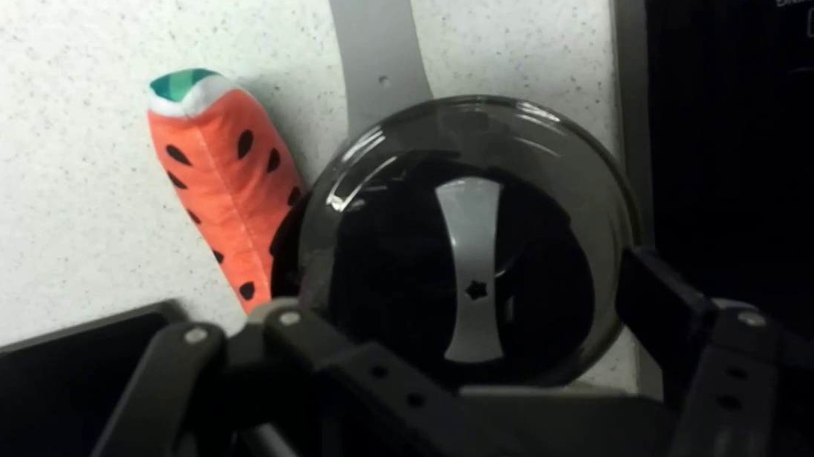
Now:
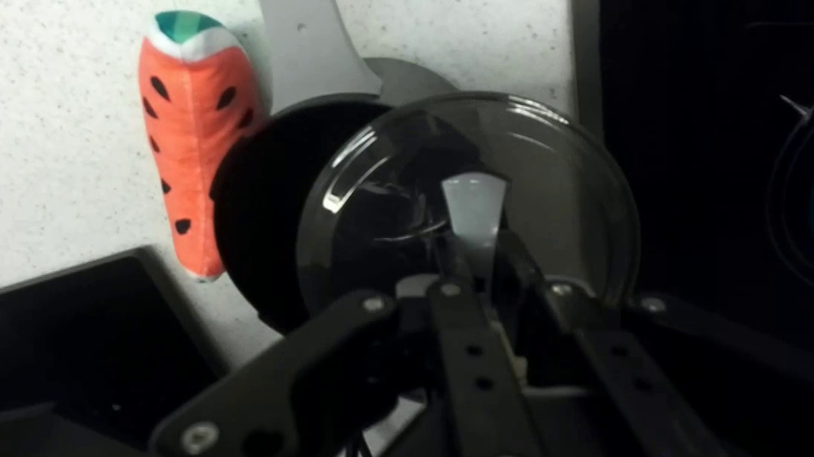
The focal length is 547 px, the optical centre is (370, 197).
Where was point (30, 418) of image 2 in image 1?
out of view
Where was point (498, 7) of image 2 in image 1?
[540, 58]
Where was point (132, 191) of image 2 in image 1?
[156, 244]
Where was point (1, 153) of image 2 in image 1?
[23, 206]
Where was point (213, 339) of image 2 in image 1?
hidden
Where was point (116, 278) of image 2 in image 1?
[138, 332]
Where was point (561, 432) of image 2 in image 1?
on the gripper
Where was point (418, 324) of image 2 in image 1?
on the gripper
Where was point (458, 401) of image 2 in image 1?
on the gripper
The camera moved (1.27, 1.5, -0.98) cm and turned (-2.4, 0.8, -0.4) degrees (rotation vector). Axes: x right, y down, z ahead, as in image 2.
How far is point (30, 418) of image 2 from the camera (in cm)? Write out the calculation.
In image 1: out of view, so can't triangulate
Depth by eye ~ 24.0 cm
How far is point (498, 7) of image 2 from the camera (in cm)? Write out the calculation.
In image 1: (540, 58)
Lens distortion: small
With the camera's turn undone = (540, 58) rotated by (2.4, -0.8, 0.4) degrees = (535, 35)
Parallax in x = 535 - 498 = 37 px
Pixels from centre = 535 - 370 = 165 px
Depth = (focal length * move right - pixels from centre * move ahead) / parallax = (547 * 1.27 - 165 * (-0.98)) / 37 = (694.69 - (-161.7)) / 37 = 856.39 / 37 = 23.1 cm
